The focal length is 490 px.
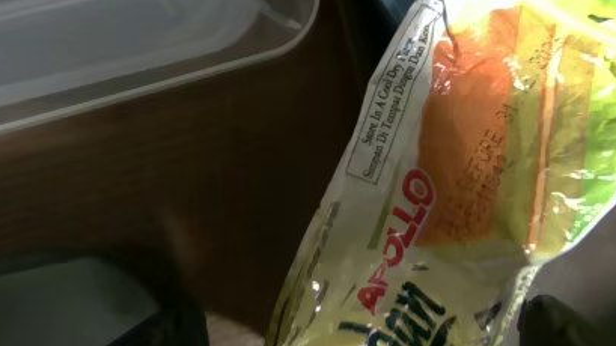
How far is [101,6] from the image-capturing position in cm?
13.9

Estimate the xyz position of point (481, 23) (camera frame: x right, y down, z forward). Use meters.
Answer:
(0.030, -0.026, 0.080)

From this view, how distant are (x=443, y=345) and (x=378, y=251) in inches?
0.79

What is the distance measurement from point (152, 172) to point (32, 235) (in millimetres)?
36

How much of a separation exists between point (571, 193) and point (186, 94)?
10.5cm

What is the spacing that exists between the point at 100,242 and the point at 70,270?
1.1 cm

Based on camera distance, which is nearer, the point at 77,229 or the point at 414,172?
the point at 414,172

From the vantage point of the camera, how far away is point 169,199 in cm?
14.4

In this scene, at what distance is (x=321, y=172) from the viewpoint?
0.146 m

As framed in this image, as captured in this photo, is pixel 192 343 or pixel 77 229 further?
pixel 77 229

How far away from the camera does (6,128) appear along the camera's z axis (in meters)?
0.141

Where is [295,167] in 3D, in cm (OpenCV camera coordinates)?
(-0.3, -0.2, 14.6)

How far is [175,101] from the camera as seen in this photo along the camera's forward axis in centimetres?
14.3

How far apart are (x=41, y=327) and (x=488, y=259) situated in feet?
0.404

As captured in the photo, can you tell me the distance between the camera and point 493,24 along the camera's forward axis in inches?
3.15

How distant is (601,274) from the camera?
152mm

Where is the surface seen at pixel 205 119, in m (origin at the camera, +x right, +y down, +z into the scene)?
(-0.029, -0.015, 0.144)

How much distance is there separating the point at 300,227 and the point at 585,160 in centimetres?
8.5

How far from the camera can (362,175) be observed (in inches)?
3.50

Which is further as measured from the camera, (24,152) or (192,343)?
(24,152)

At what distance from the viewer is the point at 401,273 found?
87 mm
